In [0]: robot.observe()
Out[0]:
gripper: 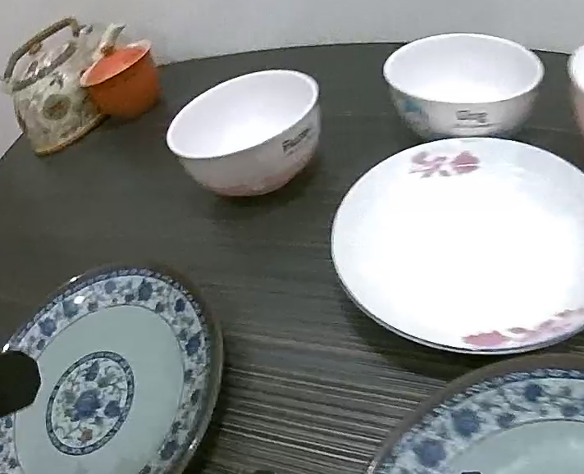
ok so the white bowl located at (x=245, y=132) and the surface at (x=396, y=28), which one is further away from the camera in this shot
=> The surface at (x=396, y=28)
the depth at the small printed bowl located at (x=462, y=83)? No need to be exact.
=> 38 cm
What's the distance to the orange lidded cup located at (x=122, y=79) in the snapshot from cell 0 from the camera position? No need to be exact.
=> 50 cm
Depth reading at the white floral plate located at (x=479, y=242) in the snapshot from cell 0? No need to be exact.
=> 29 cm
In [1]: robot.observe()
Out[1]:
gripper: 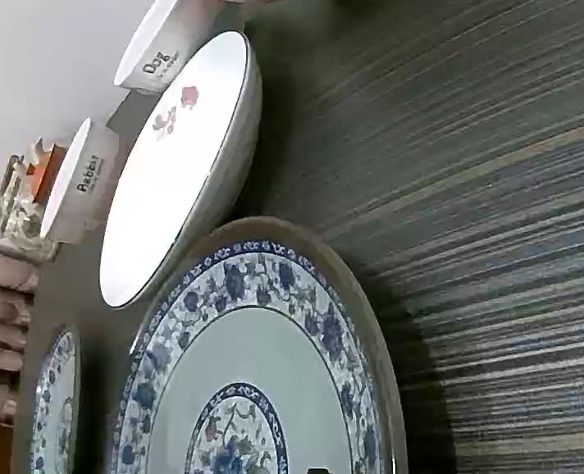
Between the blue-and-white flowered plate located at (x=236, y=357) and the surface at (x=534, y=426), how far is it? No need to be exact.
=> 12 cm
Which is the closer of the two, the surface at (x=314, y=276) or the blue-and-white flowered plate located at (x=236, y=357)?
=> The surface at (x=314, y=276)
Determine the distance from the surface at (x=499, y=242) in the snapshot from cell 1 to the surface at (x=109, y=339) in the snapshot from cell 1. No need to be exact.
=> 30 cm
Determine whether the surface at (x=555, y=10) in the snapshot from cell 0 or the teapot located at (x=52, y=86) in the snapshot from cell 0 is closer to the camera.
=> The surface at (x=555, y=10) in the snapshot from cell 0
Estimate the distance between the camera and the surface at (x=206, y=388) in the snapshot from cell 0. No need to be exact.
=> 25 cm
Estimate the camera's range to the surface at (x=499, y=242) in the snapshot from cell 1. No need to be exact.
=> 12 cm
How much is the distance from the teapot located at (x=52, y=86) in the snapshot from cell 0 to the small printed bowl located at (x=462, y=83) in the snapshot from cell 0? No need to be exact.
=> 43 cm
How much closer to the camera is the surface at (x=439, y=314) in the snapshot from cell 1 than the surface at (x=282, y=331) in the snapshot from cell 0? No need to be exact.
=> 16 cm
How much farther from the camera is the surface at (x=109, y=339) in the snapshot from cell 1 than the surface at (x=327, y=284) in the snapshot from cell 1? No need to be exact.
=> 21 cm
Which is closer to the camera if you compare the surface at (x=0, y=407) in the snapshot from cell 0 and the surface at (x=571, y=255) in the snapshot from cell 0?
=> The surface at (x=0, y=407) in the snapshot from cell 0
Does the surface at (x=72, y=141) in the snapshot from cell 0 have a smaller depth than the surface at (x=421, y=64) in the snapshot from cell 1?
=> No
